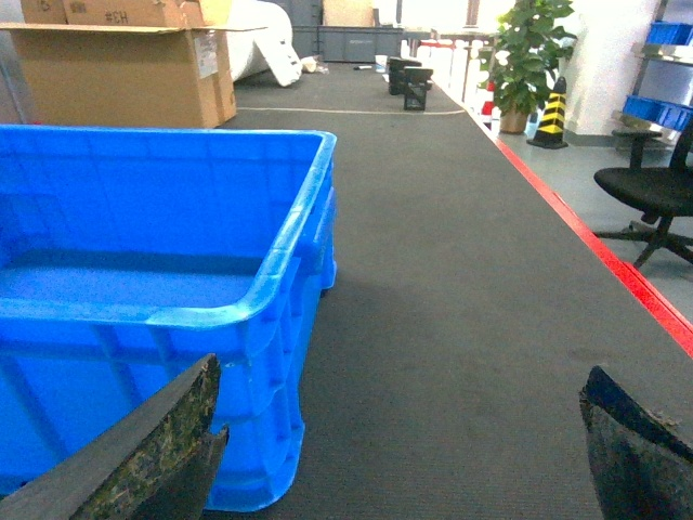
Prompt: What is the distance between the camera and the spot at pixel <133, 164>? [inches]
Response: 18.9 in

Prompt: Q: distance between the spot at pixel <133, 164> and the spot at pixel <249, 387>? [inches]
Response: 14.4 in

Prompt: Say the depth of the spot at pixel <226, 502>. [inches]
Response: 11.0 in

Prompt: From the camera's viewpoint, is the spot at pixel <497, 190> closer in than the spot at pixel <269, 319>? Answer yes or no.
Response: no

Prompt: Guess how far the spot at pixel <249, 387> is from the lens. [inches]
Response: 8.9 in

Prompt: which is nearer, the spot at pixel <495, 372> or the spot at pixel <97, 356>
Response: the spot at pixel <97, 356>

